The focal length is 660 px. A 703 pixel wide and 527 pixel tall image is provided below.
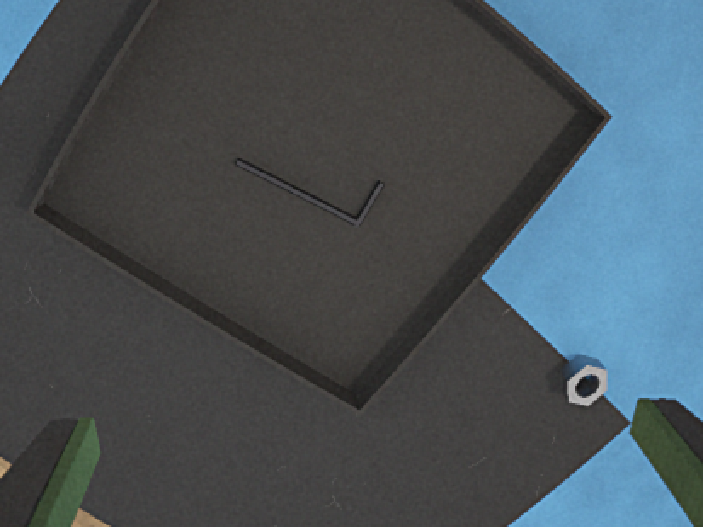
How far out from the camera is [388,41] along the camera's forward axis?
29.7cm

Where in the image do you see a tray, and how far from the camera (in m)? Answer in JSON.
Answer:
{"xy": [329, 111], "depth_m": 0.307}

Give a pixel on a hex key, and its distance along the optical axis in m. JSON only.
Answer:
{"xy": [314, 199], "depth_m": 0.320}

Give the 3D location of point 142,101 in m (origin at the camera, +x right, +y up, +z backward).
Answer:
(-0.098, 0.077, -0.296)

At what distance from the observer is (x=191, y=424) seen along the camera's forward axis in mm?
371

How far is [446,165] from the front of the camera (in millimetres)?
323

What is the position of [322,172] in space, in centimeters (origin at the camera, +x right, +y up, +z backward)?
(-1.4, 4.4, -31.8)

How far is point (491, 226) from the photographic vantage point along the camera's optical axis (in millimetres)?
338

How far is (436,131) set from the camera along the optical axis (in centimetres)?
31.6

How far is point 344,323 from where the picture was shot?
1.152ft

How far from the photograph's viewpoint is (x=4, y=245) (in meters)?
0.318

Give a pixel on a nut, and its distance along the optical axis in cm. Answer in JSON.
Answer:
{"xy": [589, 385], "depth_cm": 38.1}

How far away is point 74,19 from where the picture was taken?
280mm
